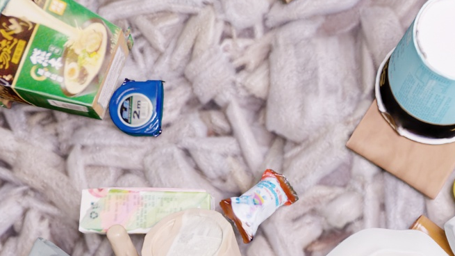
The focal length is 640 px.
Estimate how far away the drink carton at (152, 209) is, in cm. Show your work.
Opposite edges: (80, 208), (212, 208)
Physical size: about 12.7 cm
Size in the image = 212 - 80 = 132 px
Depth = focal length * physical size / size in the image = 640 * 12.7 / 132 = 61.6 cm
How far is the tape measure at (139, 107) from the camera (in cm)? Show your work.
Opposite edges: (135, 80), (135, 136)
Physical size: about 5.5 cm
Size in the image = 136 - 80 = 56 px
Depth = focal length * physical size / size in the image = 640 * 5.5 / 56 = 62.9 cm
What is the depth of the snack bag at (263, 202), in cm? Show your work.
Opposite edges: (232, 223), (289, 183)
Physical size: about 6.5 cm
Size in the image = sqrt((289 - 232)^2 + (223 - 183)^2) = 70 px
Depth = focal length * physical size / size in the image = 640 * 6.5 / 70 = 59.4 cm
